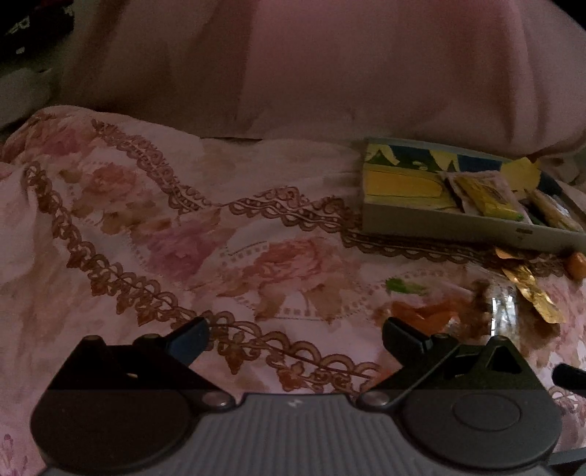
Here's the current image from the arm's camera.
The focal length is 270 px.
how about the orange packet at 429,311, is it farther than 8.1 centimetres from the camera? Yes.
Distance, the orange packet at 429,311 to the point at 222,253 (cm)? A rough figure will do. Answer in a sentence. They're about 20 centimetres apart.
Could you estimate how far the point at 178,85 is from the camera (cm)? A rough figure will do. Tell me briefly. Depth: 56 centimetres.
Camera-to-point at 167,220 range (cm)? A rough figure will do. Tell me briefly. Roughly 30 centimetres from the viewpoint.
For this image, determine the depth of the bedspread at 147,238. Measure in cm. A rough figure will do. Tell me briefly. Somewhere near 28 centimetres.
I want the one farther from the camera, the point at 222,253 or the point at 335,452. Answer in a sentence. It's the point at 222,253.
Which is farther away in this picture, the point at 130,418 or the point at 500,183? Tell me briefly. the point at 500,183
